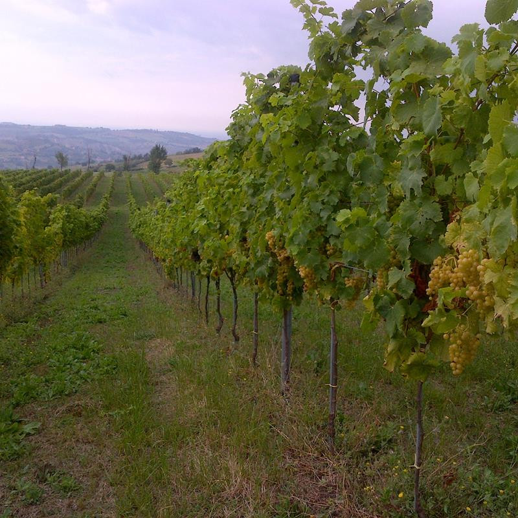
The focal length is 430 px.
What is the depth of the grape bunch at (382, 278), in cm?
262.5
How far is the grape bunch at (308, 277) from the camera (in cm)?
384.2
